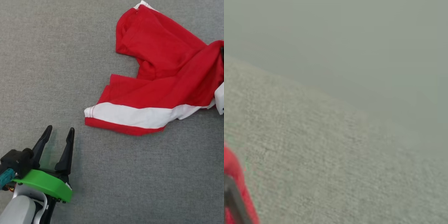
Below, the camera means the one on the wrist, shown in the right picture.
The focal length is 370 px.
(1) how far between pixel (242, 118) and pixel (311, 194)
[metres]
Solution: 0.060
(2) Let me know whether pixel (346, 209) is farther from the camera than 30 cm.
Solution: no
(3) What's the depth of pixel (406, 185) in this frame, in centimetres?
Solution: 24.5
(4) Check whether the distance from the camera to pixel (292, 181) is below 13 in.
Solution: yes
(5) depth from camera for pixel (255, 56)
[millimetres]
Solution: 543
